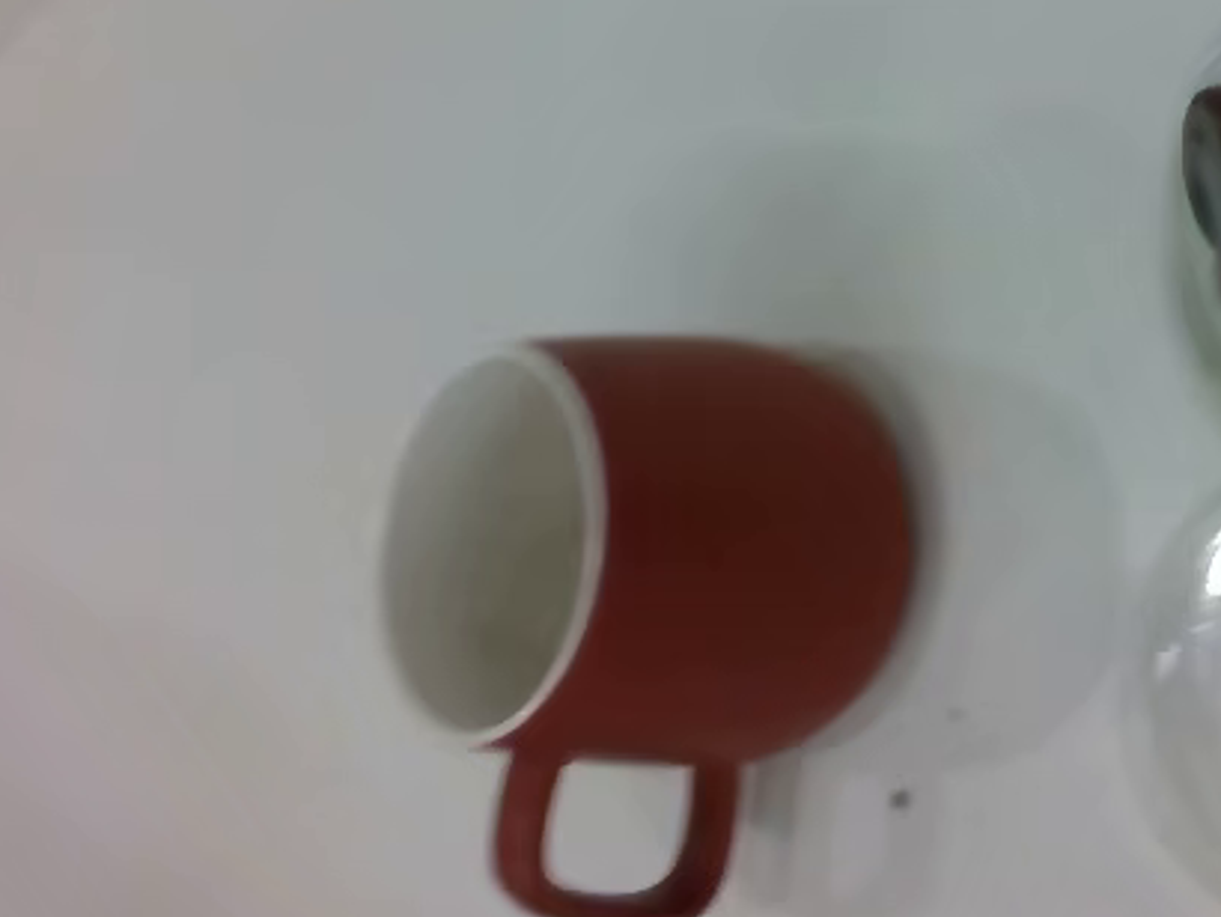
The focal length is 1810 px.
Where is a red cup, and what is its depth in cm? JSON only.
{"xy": [647, 552], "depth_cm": 33.8}
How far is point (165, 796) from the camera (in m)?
0.620
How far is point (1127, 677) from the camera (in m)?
0.353
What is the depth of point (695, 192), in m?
0.469
